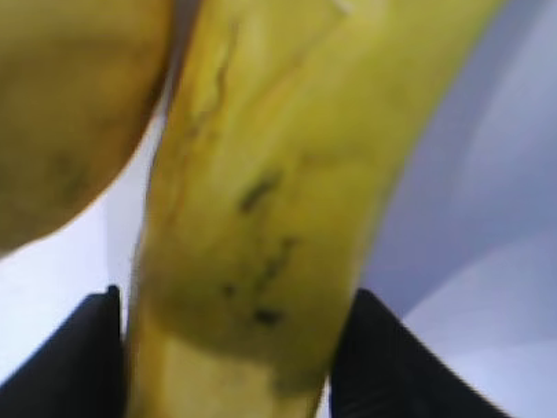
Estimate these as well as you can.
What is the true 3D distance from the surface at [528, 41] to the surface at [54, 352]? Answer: Approx. 0.083 m.
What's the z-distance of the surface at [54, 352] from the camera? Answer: Approx. 0.092 m.
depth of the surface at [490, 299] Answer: Approx. 0.123 m.
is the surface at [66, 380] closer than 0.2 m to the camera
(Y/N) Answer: Y.
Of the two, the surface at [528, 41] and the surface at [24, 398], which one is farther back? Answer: The surface at [528, 41].
